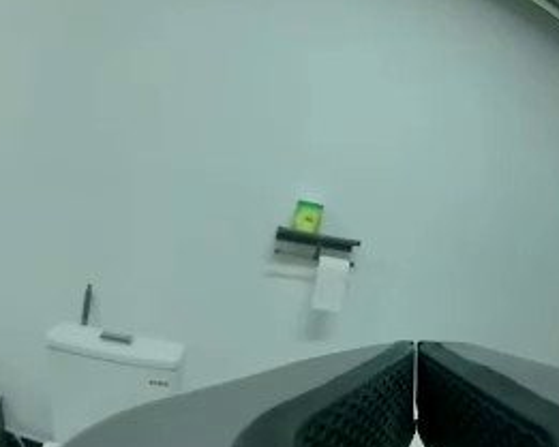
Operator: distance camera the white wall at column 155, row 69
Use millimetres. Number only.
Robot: 1173
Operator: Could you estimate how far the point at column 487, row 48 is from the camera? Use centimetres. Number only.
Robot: 124
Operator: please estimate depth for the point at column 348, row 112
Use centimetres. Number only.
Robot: 121
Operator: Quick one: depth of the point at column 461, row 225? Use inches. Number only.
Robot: 50
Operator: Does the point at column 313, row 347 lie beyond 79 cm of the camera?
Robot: yep
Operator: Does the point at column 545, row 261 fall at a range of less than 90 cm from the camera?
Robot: nope
